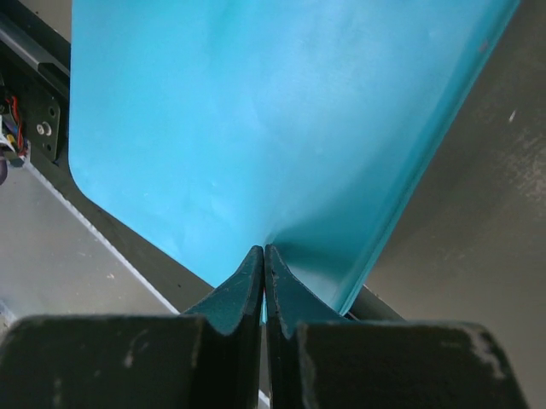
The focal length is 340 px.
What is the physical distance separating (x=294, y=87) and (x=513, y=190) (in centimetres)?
11.6

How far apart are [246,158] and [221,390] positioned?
11.1 centimetres

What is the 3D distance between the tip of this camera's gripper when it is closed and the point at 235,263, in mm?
21

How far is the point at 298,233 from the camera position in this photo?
0.141 meters

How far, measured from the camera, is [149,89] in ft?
0.519

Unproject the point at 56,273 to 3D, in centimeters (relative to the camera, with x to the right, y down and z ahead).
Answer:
(-27.8, 8.6, 42.5)

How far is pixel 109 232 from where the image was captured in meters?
0.330

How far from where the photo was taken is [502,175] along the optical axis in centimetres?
15.6

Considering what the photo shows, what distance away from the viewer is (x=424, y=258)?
0.620 feet

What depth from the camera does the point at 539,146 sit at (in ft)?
0.478

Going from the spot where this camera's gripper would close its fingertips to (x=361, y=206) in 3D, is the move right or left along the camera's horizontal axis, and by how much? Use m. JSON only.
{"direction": "right", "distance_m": 0.037}

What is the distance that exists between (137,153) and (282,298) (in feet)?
0.406

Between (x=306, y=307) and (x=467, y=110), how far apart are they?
131 millimetres

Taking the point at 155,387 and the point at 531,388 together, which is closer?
the point at 155,387

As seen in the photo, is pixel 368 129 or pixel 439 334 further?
pixel 368 129

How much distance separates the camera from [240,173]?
0.148 metres

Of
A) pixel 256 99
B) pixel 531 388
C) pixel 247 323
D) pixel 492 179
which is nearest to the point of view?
pixel 247 323

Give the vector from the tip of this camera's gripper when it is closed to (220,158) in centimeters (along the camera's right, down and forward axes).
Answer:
(-2.0, -4.2, 0.1)

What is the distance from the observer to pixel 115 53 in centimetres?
16.3

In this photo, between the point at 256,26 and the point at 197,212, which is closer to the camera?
the point at 256,26

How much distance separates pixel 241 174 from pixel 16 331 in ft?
0.387

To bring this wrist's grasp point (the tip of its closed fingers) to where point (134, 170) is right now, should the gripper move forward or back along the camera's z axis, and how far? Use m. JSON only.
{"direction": "forward", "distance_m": 0.028}

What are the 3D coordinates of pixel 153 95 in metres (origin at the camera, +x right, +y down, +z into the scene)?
(-0.057, -0.053, 0.158)

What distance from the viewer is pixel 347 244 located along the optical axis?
0.134 metres

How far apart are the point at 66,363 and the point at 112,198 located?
0.180 m

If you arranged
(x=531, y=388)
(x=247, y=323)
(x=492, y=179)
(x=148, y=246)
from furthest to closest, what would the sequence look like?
(x=148, y=246) > (x=531, y=388) > (x=492, y=179) > (x=247, y=323)

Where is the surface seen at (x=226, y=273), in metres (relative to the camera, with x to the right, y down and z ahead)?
(-0.023, 0.033, 0.167)
